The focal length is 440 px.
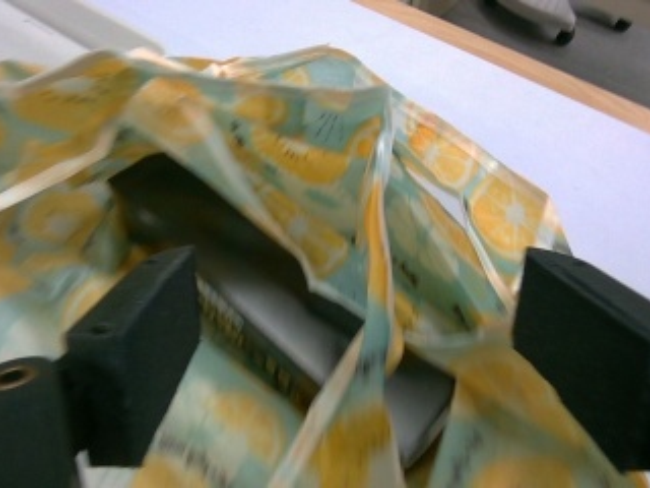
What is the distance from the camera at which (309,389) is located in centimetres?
17.1

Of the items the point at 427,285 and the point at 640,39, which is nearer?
the point at 427,285

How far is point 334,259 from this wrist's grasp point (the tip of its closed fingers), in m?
0.074

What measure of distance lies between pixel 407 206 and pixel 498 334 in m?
0.063

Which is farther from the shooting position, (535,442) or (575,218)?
(575,218)

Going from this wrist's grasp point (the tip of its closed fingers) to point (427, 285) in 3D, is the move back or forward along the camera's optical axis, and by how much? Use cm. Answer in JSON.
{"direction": "forward", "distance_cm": 7.5}

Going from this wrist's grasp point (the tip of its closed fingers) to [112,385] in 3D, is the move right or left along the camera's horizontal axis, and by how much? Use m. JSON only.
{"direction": "left", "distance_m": 0.038}

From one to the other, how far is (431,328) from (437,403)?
0.030 meters

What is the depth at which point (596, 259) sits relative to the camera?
0.949 feet

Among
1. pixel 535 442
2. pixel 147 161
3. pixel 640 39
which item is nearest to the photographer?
pixel 535 442

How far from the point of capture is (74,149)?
0.184 meters

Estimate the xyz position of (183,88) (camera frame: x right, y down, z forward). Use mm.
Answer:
(-57, -63, 178)

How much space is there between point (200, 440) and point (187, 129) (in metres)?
0.121

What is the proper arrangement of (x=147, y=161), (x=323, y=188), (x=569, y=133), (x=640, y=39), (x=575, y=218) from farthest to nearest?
(x=640, y=39), (x=569, y=133), (x=575, y=218), (x=147, y=161), (x=323, y=188)

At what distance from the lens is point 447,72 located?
394 millimetres

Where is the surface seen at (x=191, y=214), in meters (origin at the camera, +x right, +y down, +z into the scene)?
(-0.062, -0.014, 0.203)

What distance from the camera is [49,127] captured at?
178mm

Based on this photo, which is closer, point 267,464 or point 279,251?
point 267,464

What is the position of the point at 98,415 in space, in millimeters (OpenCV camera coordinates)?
(-33, 25, 64)

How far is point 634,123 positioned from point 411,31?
224mm

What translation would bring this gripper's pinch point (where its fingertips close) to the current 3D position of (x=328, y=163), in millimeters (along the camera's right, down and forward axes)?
(-6, -42, 72)

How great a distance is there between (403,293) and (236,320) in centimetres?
7.2

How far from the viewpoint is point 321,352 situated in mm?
173

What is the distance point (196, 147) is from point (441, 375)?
0.134 m

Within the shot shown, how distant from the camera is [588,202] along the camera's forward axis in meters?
0.319

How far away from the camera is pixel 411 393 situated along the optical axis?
168 mm

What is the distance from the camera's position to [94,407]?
64mm
